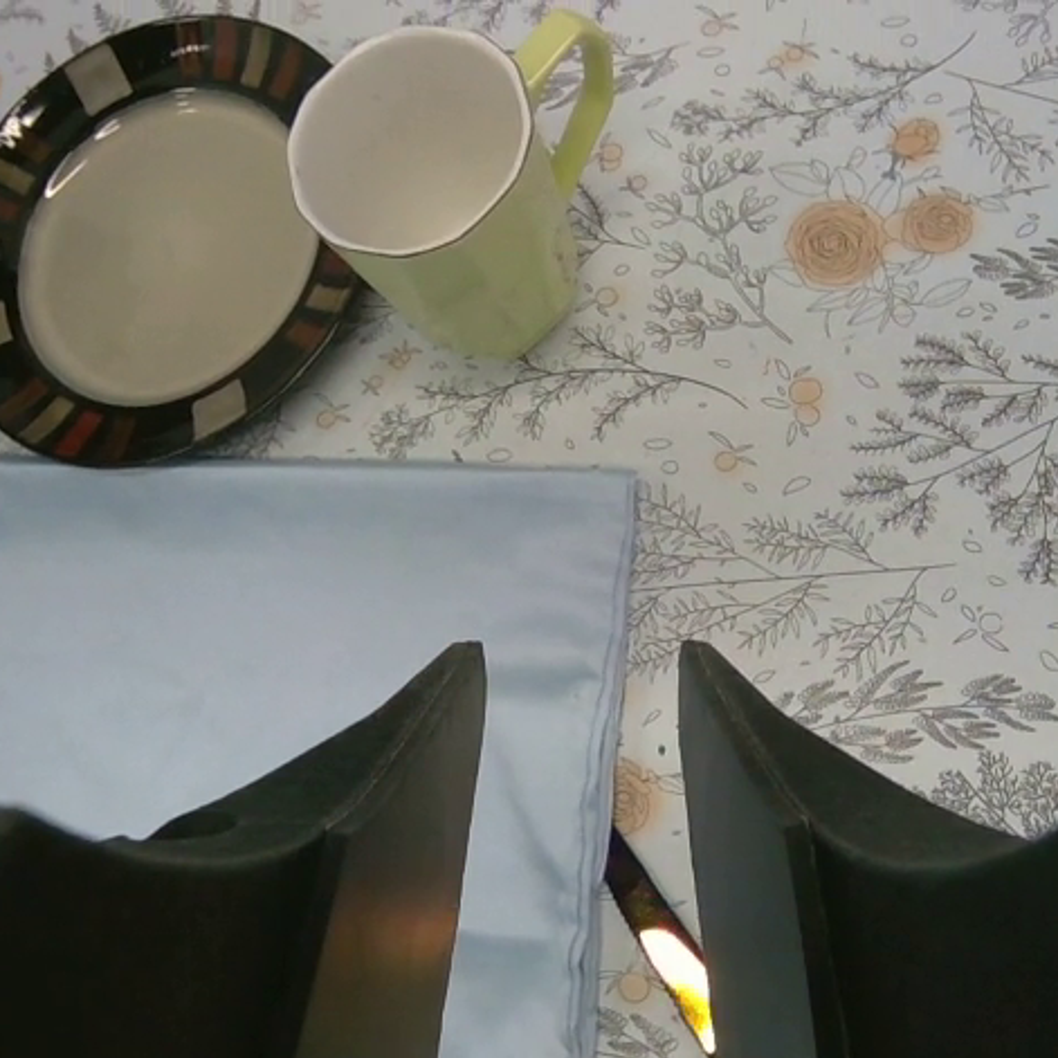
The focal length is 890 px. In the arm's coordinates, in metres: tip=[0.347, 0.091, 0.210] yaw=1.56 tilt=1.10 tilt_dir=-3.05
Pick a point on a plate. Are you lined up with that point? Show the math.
Plate: at (165, 293)
Spot straight below the gripper: (685, 709)
Gap right in the image ≈ -0.237 m
Gap up in the image ≈ 0.191 m
Image right, in the arm's axes = (cos(yaw), sin(yaw)) = (cos(1.56), sin(1.56)) = (0.011, 1.000)
Image up, in the arm's axes = (-sin(yaw), cos(yaw)) = (-1.000, 0.011)
Move = gap right · image right + gap up · image up = -0.237 · (0.011, 1.000) + 0.191 · (-1.000, 0.011) = (-0.194, -0.235) m
Target = tip + move = (0.347, 0.091) + (-0.194, -0.235) = (0.153, -0.144) m
Distance to move = √((-0.194)² + (-0.235)²) = 0.305 m
Lined up (within 0.02 m)? 0.305 ≥ 0.02, so no
